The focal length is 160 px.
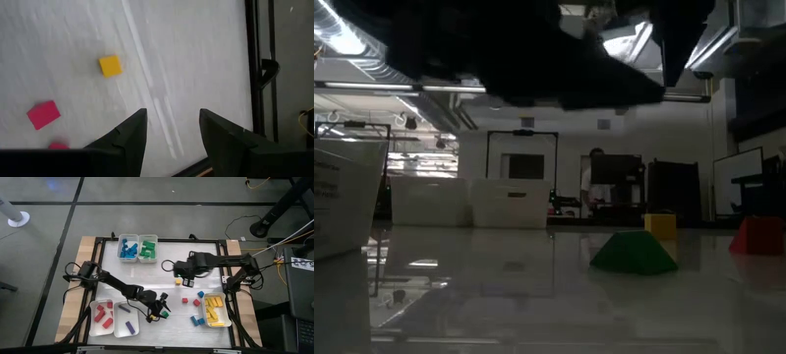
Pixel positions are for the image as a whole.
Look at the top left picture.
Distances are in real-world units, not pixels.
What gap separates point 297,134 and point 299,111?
0.330m

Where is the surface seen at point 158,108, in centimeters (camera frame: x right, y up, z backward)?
(0.6, -4.4, -34.5)

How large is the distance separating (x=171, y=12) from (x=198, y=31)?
0.235 ft

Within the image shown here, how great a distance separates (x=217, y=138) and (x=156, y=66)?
0.254 metres

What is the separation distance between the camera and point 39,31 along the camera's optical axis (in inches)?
9.62

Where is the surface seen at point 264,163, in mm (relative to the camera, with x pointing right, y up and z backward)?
(34, -23, -50)

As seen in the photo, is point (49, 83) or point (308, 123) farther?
point (308, 123)

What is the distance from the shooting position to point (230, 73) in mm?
391

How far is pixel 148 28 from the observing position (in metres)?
0.300

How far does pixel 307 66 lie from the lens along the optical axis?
1794mm

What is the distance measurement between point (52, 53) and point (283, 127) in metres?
2.414

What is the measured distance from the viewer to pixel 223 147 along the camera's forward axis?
0.244 ft

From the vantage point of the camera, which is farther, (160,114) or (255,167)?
(160,114)

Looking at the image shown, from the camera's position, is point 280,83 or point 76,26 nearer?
point 76,26

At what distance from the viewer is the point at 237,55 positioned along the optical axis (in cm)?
38.5

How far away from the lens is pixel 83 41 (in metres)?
0.268

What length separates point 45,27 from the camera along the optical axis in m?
0.245
